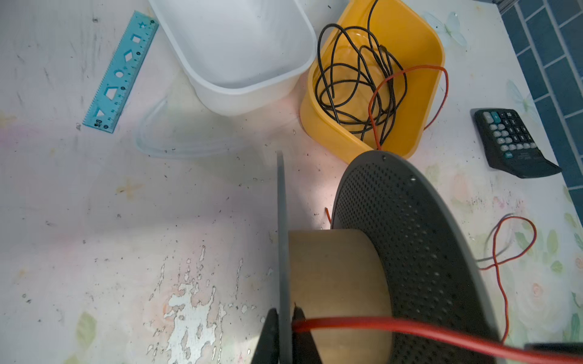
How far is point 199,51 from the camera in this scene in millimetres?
279

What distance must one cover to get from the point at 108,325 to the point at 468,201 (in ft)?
1.77

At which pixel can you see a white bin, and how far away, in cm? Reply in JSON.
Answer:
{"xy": [284, 79], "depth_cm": 23.1}

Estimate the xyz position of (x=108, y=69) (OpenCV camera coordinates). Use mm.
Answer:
(-211, -146, 247)

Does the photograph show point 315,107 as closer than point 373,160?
No

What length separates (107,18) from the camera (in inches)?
10.17

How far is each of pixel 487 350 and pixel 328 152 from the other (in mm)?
261

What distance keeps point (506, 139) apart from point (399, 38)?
27.2 centimetres

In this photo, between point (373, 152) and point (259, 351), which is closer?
point (259, 351)

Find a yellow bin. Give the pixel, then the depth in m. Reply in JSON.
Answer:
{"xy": [426, 104], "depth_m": 0.286}

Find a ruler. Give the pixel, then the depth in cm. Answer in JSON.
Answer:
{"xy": [121, 72], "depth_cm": 25.0}

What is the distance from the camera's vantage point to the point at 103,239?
21.6 centimetres

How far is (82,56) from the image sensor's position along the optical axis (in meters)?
0.24

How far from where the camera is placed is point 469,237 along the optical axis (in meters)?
0.35

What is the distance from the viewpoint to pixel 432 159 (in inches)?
14.07

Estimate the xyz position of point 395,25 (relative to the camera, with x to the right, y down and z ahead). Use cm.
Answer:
(17.9, -26.1, 32.8)

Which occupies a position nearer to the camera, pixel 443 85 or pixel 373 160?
pixel 373 160

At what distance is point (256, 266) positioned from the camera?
250 millimetres

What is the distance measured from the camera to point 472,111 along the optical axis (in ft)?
1.35

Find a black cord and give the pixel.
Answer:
(353,86)

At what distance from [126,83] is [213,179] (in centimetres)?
15.0
